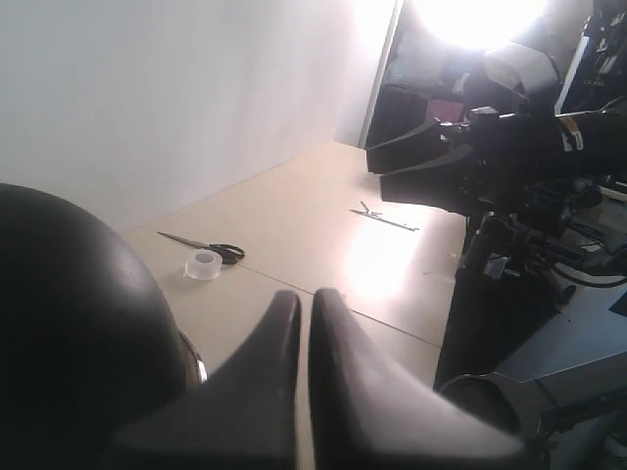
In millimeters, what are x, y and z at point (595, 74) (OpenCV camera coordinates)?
(671, -327, 1153)

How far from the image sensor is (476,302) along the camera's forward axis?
1185 millimetres

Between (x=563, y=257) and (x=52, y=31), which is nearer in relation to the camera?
(x=52, y=31)

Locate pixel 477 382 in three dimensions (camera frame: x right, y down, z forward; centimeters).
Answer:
(19.3, 19.7, 56.5)

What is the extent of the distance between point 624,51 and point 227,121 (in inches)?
37.17

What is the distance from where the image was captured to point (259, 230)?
117.6 centimetres

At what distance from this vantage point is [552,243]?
1.107 m

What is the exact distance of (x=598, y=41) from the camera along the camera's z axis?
45.05 inches

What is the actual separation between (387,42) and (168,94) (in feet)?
5.332

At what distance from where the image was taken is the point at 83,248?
0.267m

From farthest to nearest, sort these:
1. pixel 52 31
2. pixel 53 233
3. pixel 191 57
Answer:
pixel 191 57, pixel 52 31, pixel 53 233

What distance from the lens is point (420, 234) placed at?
1.346 m

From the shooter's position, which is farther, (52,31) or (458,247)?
(458,247)

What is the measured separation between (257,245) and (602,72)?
2.946ft

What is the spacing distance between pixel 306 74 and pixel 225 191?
0.531 m

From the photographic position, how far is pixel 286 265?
1.044 metres

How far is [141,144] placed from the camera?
98.6cm

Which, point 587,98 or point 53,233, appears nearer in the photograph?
point 53,233

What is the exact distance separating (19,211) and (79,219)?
0.034m

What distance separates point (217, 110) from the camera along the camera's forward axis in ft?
3.943

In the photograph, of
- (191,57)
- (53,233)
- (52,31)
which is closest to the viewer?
(53,233)

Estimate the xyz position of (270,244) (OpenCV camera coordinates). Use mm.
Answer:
(-95, 73, 1119)

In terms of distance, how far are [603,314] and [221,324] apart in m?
0.931
